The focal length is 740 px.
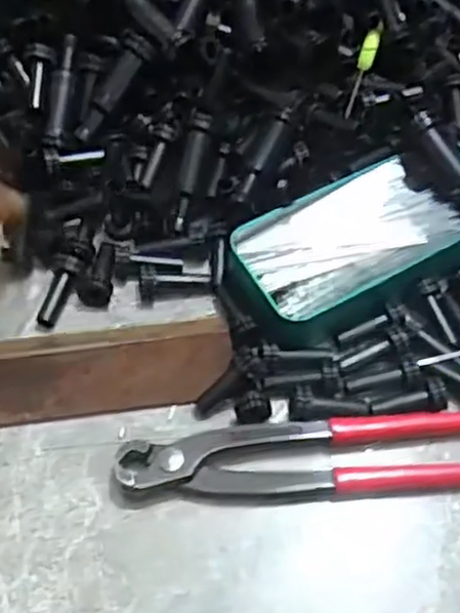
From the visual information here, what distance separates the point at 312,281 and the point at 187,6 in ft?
0.64

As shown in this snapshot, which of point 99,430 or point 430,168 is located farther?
point 430,168

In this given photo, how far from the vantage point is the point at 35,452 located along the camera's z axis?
0.36 meters

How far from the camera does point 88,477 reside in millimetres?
351

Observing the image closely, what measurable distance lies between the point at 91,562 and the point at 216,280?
0.530 feet

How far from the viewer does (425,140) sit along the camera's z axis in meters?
0.41

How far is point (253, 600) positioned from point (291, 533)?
36mm

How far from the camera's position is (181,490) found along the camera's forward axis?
34.1 cm

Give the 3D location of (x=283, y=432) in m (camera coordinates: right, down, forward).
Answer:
(0.026, 0.061, 0.356)

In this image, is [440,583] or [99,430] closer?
[440,583]

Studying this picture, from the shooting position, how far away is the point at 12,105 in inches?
17.29

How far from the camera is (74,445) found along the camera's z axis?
0.36 meters

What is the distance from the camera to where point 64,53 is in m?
0.45

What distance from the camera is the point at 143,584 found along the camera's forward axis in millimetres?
321

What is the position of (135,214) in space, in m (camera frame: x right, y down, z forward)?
(-0.053, -0.052, 0.426)

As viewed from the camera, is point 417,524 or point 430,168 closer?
point 417,524

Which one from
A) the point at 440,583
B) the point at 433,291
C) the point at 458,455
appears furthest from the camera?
the point at 433,291

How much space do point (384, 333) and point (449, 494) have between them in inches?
3.45

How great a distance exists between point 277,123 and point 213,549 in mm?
235

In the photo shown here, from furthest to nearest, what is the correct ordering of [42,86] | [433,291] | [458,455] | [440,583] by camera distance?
1. [42,86]
2. [433,291]
3. [458,455]
4. [440,583]

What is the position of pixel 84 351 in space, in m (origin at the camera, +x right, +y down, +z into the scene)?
(-0.069, 0.021, 0.354)

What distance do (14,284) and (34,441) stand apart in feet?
0.32

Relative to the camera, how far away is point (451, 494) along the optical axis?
34.9 centimetres
